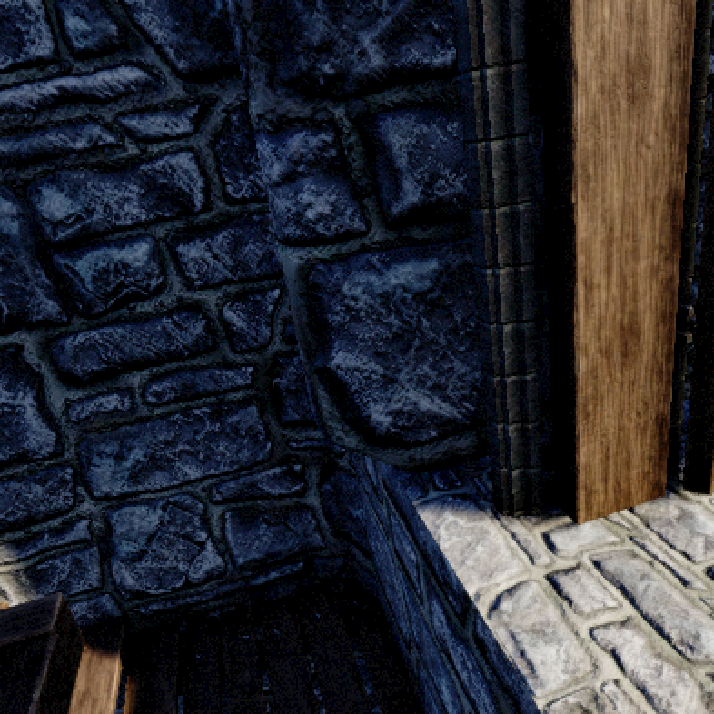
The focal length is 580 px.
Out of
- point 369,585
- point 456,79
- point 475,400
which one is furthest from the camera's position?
point 369,585

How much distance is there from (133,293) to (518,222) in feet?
8.26

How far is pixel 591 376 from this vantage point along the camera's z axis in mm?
1845

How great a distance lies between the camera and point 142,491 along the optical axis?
3898 mm

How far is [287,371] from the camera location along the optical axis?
383 centimetres

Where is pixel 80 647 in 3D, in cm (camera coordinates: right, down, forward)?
(-99, 105, 204)

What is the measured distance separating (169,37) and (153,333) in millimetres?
1630

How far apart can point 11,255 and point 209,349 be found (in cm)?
121

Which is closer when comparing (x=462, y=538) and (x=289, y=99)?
(x=289, y=99)

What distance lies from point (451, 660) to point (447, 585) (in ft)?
1.54

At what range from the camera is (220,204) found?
3.45 metres

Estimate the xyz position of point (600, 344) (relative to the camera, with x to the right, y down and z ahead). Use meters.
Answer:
(0.75, -0.03, 1.81)

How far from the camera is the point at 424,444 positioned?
2.42 metres

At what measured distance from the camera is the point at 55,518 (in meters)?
3.80

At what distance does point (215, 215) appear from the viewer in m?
3.46

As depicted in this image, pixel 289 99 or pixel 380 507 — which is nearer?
pixel 289 99

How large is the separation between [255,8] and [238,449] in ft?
9.18

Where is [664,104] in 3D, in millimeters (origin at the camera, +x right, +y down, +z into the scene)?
(829, -678, 1610)

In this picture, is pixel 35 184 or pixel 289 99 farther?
pixel 35 184

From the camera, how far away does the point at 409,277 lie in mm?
2163

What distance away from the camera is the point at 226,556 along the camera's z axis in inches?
166

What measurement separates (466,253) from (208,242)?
1869 mm

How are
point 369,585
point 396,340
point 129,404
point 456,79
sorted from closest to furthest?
point 456,79
point 396,340
point 129,404
point 369,585
